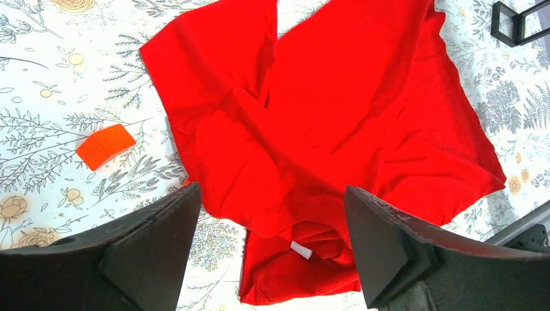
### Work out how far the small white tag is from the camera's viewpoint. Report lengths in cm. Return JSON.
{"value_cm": 32.4}

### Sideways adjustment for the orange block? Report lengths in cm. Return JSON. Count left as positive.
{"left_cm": 15.7}

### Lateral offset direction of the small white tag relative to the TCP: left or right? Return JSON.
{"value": "right"}

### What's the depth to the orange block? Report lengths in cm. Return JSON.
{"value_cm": 25.7}

